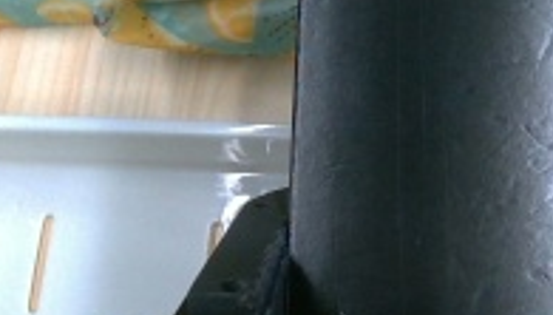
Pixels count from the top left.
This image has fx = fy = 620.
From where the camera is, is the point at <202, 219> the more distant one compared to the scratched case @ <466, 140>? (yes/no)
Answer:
Yes
